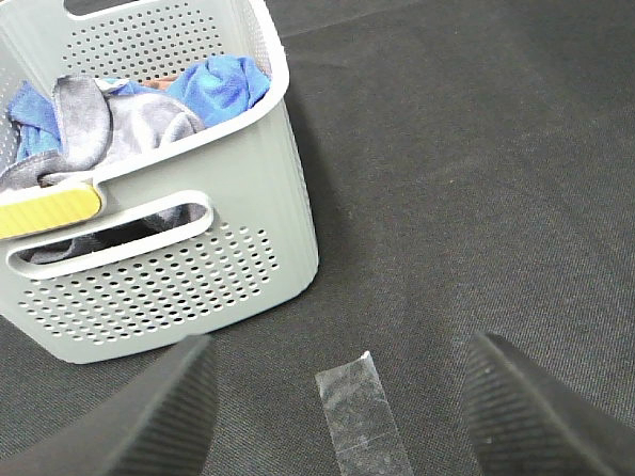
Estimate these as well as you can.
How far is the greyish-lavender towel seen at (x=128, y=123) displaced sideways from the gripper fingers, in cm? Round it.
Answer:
Left: 19 centimetres.
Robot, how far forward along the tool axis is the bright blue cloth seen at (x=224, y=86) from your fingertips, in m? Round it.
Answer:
0.43 metres.
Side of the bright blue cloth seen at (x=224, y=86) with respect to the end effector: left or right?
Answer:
Left.
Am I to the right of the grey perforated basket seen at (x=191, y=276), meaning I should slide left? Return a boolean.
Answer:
True
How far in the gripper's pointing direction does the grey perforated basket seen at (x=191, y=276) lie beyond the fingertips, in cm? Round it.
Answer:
23 centimetres.
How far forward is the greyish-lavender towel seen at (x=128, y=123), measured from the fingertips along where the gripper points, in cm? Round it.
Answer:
40 centimetres.
